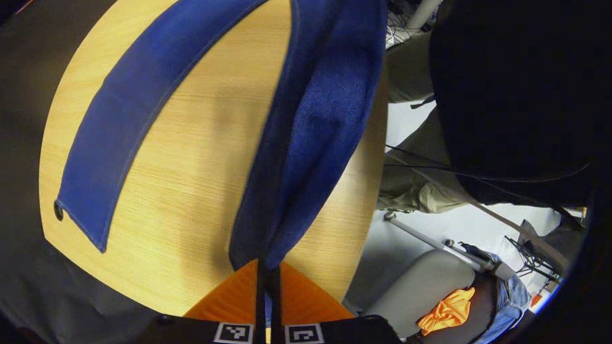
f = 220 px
Tell me the distance between the camera and pixel 260,120. Tell me briefly. Maybe 182 mm.
From where this photo was taken, how far away is pixel 200,107? Answer in a sentence. I'd say 183 mm.
I'd like to know the distance between pixel 137,290 and pixel 163,257. Tell me briefly. About 94 mm.
what's the real distance pixel 189,76 to pixel 260,120
Tell me briefly. roughly 103 mm
what is distance of pixel 163,257 to the camera
Answer in a sentence. I'd say 179 mm.
